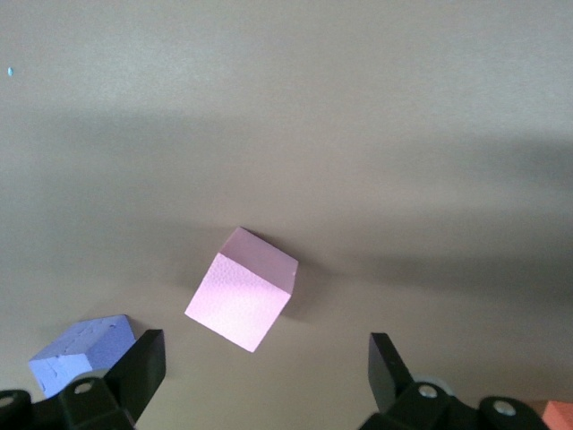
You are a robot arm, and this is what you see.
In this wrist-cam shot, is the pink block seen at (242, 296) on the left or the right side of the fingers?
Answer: left
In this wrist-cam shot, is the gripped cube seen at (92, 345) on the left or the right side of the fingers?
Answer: left
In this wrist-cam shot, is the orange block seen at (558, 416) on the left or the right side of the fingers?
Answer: right
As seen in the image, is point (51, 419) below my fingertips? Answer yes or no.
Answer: yes
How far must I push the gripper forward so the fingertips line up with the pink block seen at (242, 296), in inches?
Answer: 3.3 inches
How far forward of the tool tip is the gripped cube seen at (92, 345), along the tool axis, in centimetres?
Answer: 13.2 centimetres
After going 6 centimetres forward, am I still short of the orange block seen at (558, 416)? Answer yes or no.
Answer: yes
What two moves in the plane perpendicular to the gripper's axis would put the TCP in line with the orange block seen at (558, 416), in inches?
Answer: right: 9.6 inches, down: 4.7 inches
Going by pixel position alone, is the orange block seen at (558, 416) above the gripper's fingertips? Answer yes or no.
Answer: no
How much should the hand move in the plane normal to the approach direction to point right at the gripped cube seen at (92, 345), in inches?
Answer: left: 6.4 inches, down: 2.4 inches
